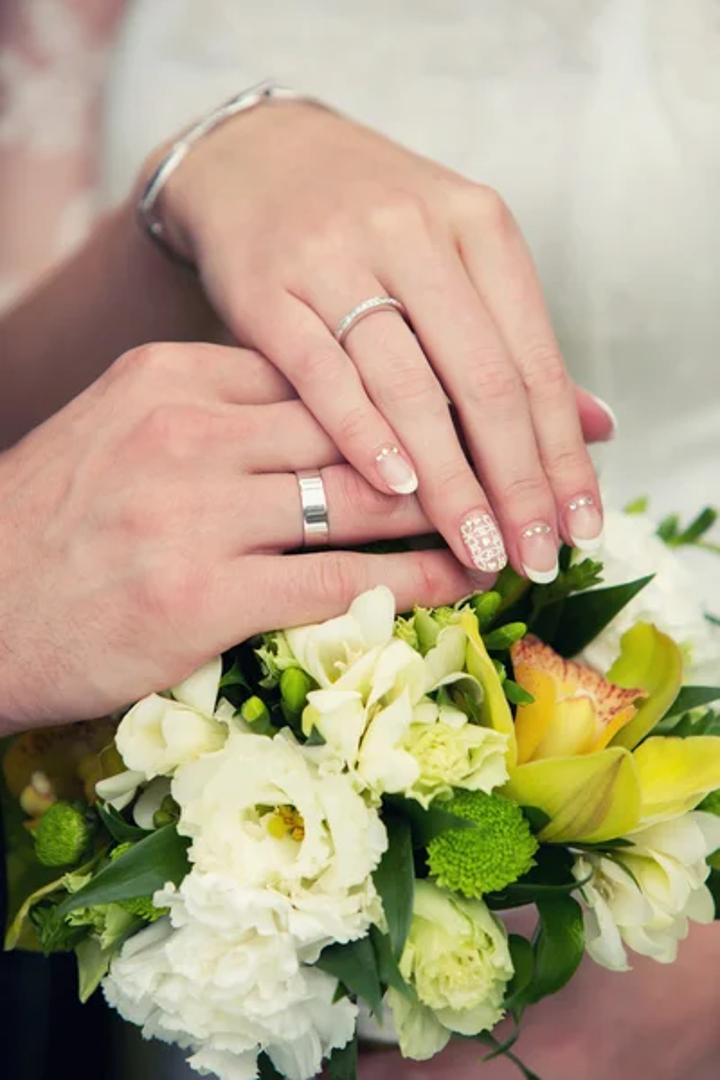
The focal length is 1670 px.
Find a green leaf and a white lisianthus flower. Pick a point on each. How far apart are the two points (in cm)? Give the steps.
Green leaf: at (396, 882), depth ~ 40.6 cm
White lisianthus flower: at (285, 828), depth ~ 42.2 cm
Difference in the image plane ~ 3.0 cm
Depth difference = 42.2 - 40.6 = 1.6 cm
Total distance = sqrt(difference in the image plane**2 + depth difference**2) = sqrt(3.0**2 + 1.6**2) = 3.4 cm
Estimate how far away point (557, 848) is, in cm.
43.7
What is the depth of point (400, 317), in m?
0.500
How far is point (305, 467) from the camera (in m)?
0.483
